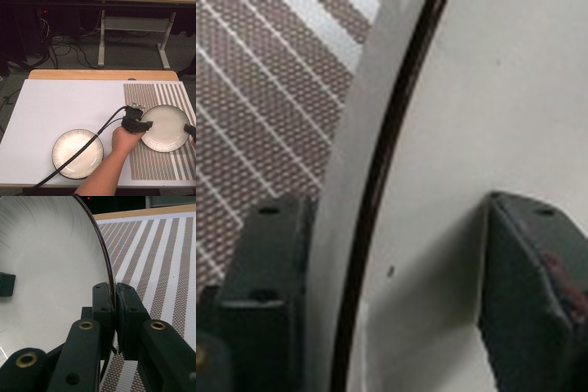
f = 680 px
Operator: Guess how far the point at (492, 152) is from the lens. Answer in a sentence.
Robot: The distance from the camera to the point at (492, 152) is 106 millimetres.
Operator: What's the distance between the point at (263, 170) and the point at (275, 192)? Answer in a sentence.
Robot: From the point at (263, 170) to the point at (275, 192) it is 7 millimetres.
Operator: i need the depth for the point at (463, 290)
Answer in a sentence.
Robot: The point at (463, 290) has a depth from the camera of 109 millimetres.
